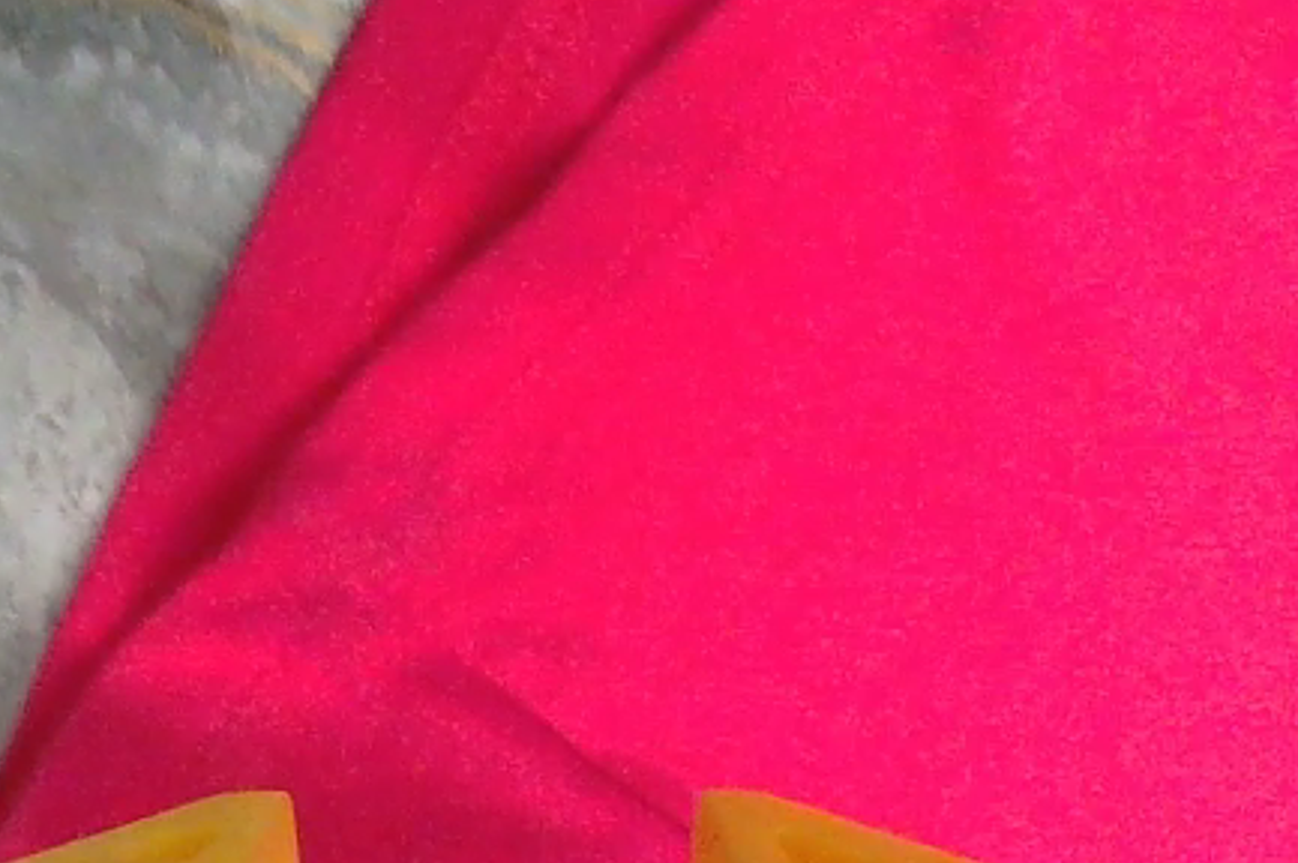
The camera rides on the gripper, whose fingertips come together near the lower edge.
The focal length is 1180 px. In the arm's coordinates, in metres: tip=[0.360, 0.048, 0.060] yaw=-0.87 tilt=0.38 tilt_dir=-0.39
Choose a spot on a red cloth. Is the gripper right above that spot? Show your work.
Red cloth: pixel (810, 340)
Going straight down, the gripper lands at: (364, 630)
Offset right in the picture ≈ 0.056 m
Offset up in the picture ≈ 0.029 m
Picture right, in the arm's axes = (cos(yaw), sin(yaw)) = (cos(-0.87), sin(-0.87)) = (0.645, -0.764)
Picture up, in the arm's axes = (-sin(yaw), cos(yaw)) = (0.764, 0.645)
Move = offset right × picture right + offset up × picture up = 0.056 × (0.645, -0.764) + 0.029 × (0.764, 0.645) = (0.058, -0.024) m
Goal = tip + move = (0.360, 0.048) + (0.058, -0.024) = (0.418, 0.024) m
Length of the move = √(0.058² + (-0.024)²) = 0.063 m
Lined up (within 0.02 m)? 0.063 ≥ 0.02, so no
